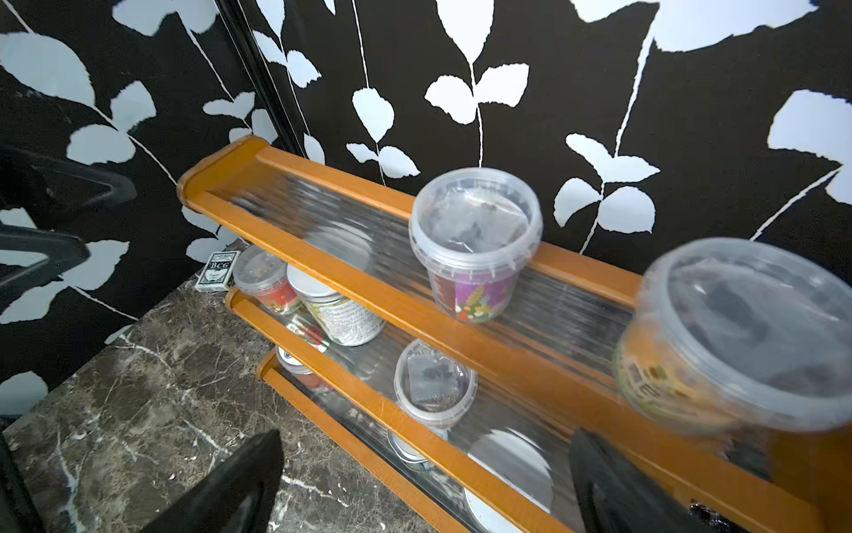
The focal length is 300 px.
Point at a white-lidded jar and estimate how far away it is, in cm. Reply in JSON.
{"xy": [475, 224], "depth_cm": 16.0}
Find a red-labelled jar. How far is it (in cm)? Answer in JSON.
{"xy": [258, 269], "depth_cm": 34.7}
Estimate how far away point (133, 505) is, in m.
0.408
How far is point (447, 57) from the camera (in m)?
0.433
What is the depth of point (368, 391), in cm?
30.6
